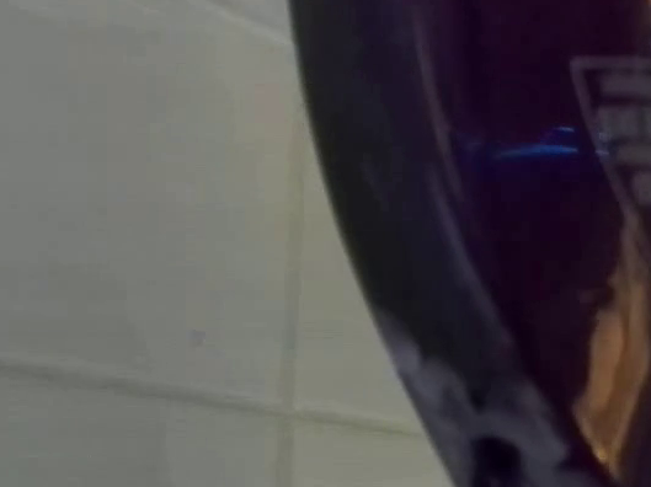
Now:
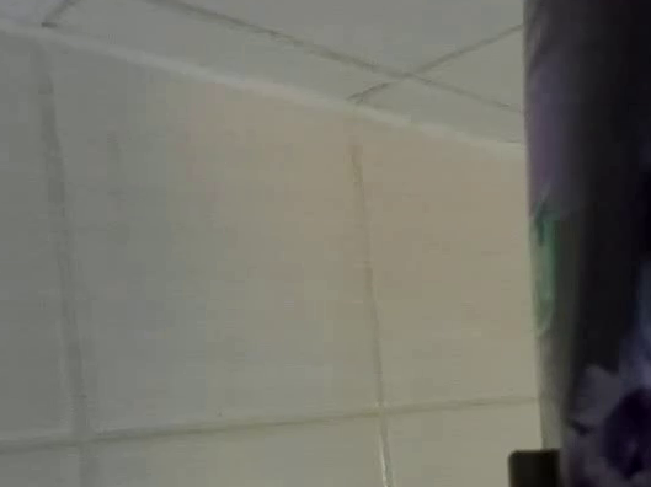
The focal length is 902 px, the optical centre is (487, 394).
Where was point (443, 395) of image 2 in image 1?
hidden
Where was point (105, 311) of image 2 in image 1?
[325, 297]
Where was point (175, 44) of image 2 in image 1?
hidden
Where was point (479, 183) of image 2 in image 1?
out of view
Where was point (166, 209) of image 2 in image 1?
hidden
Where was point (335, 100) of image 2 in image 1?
hidden
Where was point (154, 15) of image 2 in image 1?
hidden
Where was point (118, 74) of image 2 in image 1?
hidden
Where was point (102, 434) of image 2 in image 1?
[307, 412]
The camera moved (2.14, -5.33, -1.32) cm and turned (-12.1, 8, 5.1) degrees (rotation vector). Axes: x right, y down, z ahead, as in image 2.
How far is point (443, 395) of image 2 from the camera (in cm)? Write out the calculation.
Match in image 1: hidden, so can't triangulate
Depth by eye ≈ 36.5 cm
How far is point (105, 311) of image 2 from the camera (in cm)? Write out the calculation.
Match in image 1: (325, 297)
Lens distortion: small
With the camera's turn undone = (325, 297) rotated by (12.1, -8, -5.1) degrees = (162, 111)
Shift in y = 111 - 311 = -200 px
Pixels from centre = 111 - 394 = -283 px
Depth = (focal length * move down - pixels from centre * move ahead) / shift = (902 * (-5.33) - (-283) * (-1.32)) / (-200) = (-4807.66 - 373.56) / (-200) = -5181.22 / (-200) = 25.9 cm
